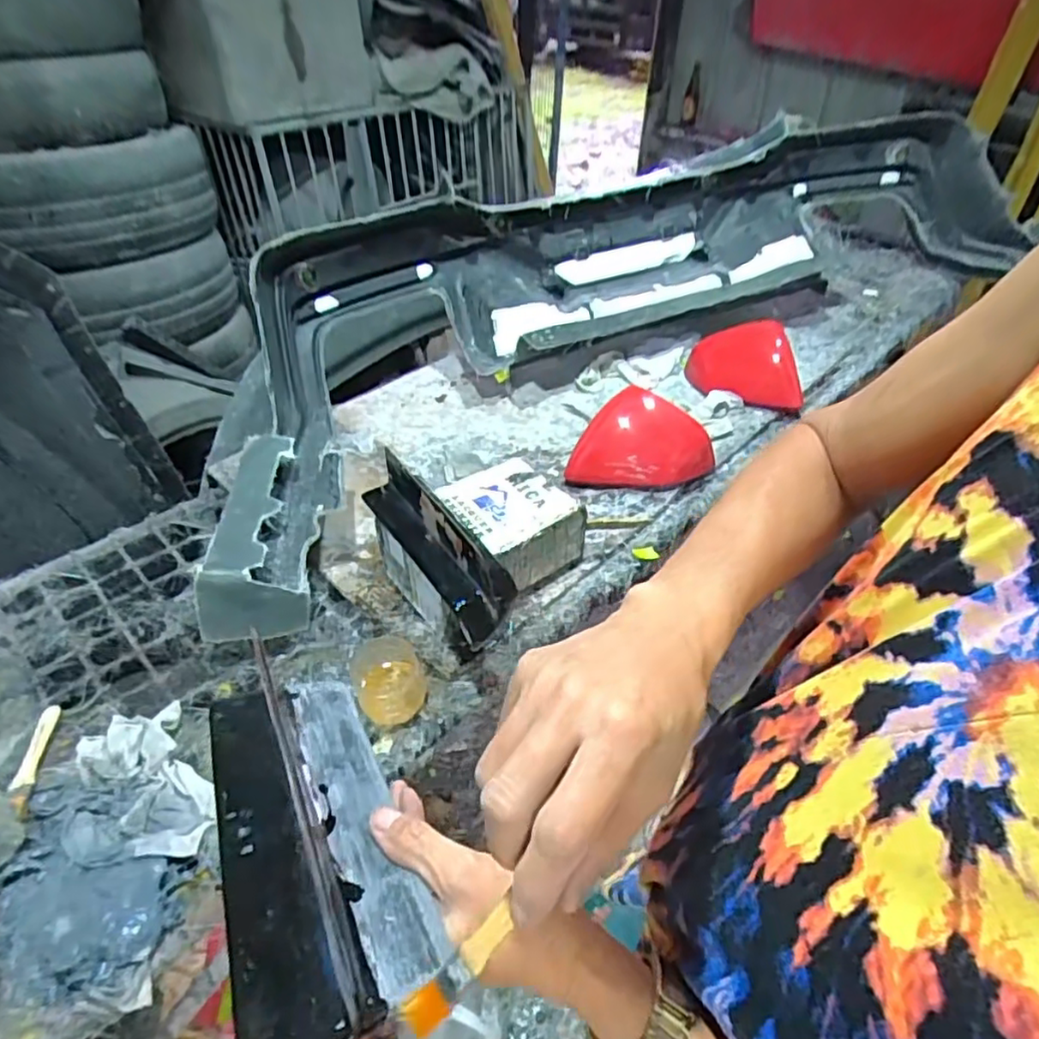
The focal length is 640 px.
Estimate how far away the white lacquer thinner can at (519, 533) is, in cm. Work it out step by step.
Edge pixels: (483, 470), (567, 569)
Physical size ~ 18.4 cm
Apparent size = sqrt((567 - 483)**2 + (569 - 470)**2) = 130 px
Depth = focal length * physical size / apparent size = 640 * 18.4 / 130 = 90.6 cm
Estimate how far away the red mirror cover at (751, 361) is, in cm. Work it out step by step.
Edge pixels: (685, 368), (797, 368)
Physical size ~ 21.3 cm
Apparent size = 797 - 685 = 112 px
Depth = focal length * physical size / apparent size = 640 * 21.3 / 112 = 121.7 cm
